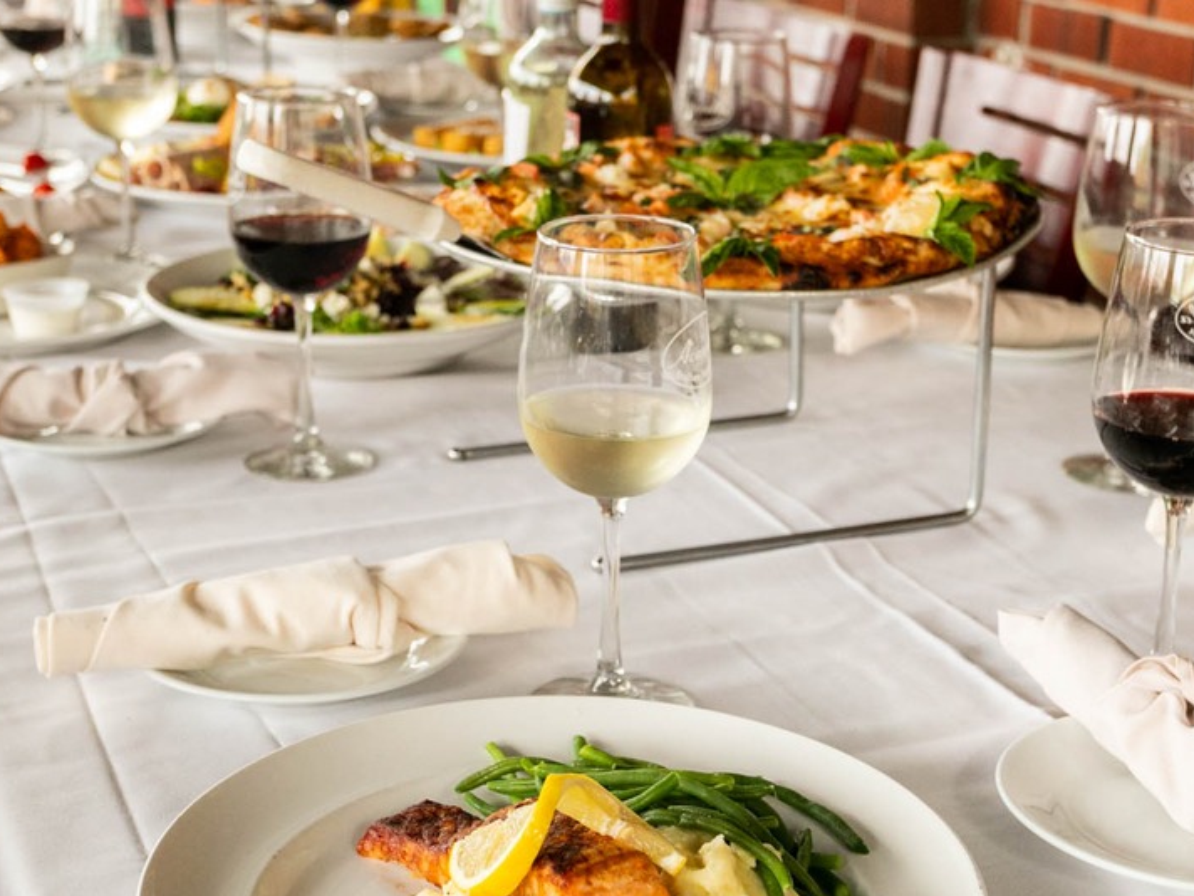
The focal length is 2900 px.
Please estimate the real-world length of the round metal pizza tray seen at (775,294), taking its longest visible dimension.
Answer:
About 0.30 meters
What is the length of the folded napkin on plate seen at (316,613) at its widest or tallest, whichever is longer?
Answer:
About 0.25 meters
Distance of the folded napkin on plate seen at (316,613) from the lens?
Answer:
About 1.32 meters
